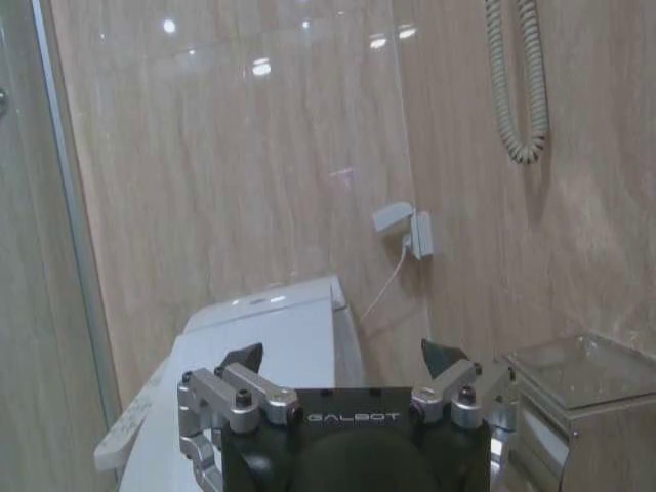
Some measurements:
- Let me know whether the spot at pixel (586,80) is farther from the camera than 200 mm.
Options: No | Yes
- Yes
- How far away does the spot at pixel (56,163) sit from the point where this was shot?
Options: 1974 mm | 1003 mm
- 1003 mm
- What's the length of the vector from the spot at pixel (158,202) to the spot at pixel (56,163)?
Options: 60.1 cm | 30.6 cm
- 30.6 cm
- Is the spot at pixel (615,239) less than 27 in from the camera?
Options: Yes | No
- Yes
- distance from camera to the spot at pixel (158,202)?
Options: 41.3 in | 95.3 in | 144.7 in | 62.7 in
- 41.3 in
